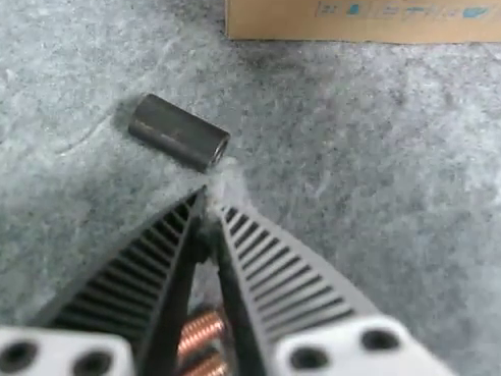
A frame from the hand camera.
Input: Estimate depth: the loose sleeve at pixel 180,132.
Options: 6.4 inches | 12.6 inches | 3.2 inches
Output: 6.4 inches
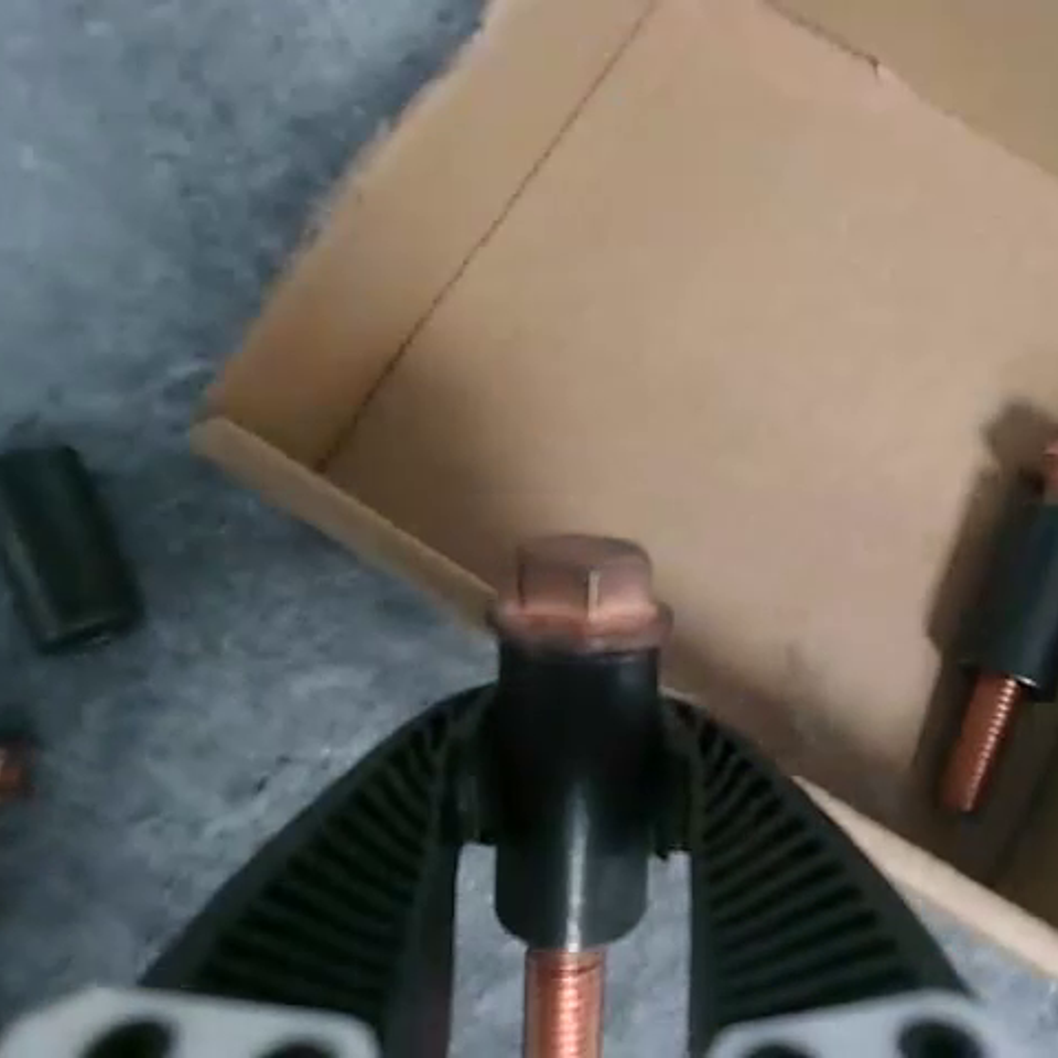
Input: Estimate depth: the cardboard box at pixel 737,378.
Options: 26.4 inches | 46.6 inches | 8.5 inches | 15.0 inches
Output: 8.5 inches
